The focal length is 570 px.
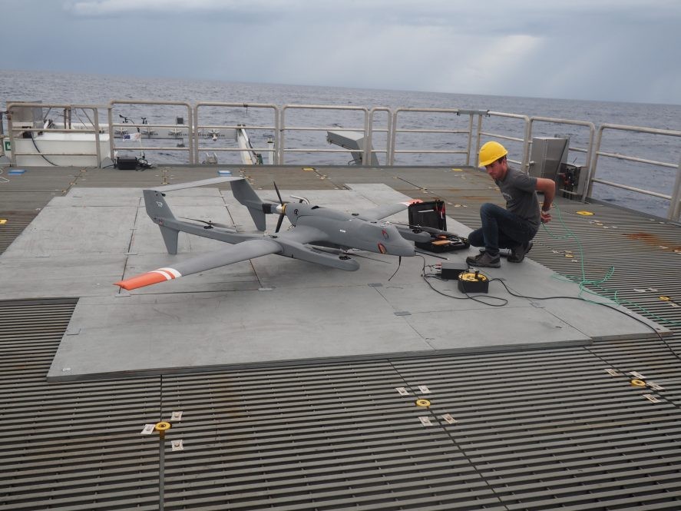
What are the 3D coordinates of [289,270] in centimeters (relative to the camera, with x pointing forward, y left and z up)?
(677, 60, -18)

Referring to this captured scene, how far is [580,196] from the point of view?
1150 cm

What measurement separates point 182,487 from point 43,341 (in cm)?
234

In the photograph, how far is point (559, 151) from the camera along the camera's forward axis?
38.3 ft

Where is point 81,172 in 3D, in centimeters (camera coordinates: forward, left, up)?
(1268, 575, 184)

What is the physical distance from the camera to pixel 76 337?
190 inches

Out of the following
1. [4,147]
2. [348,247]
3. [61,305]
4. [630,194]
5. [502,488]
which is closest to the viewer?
[502,488]

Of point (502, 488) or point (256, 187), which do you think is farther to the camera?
point (256, 187)

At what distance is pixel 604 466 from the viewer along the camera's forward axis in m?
3.51

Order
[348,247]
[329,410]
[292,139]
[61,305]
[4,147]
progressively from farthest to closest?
1. [292,139]
2. [4,147]
3. [348,247]
4. [61,305]
5. [329,410]

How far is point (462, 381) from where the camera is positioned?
442 centimetres

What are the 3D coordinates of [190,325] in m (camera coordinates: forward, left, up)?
(5.15, 1.36, -0.63)

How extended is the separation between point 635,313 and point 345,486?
12.9 ft

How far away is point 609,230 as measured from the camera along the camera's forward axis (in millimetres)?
9234

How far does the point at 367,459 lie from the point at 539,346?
2238 mm

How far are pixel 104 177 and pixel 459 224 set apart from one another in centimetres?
773

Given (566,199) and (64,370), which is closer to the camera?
(64,370)

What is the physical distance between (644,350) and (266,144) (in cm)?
3425

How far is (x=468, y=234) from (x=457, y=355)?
12.2ft

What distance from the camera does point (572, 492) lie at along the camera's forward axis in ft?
10.8

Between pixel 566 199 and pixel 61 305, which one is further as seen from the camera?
pixel 566 199

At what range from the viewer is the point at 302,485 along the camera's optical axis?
10.8ft

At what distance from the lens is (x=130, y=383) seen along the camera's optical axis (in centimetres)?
423
